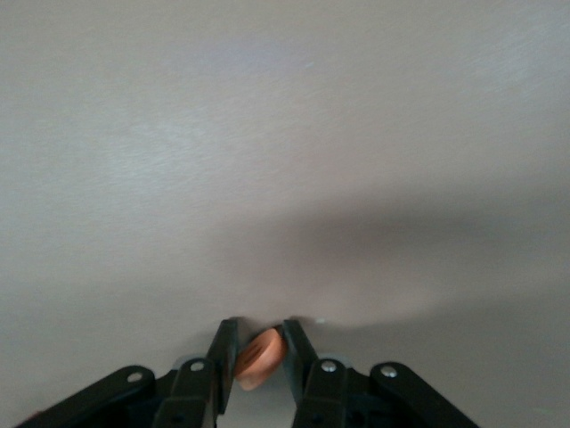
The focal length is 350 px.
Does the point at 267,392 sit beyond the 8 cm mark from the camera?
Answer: Yes
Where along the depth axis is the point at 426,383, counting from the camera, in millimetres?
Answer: The point at 426,383 sits about 105 mm away.
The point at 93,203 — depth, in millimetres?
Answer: That's 162 mm.
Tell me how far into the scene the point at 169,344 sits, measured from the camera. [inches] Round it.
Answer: About 6 in.
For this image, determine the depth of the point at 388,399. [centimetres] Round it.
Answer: Somewhere near 10 cm.
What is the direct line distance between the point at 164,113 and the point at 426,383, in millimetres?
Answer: Somewhere around 148 mm.
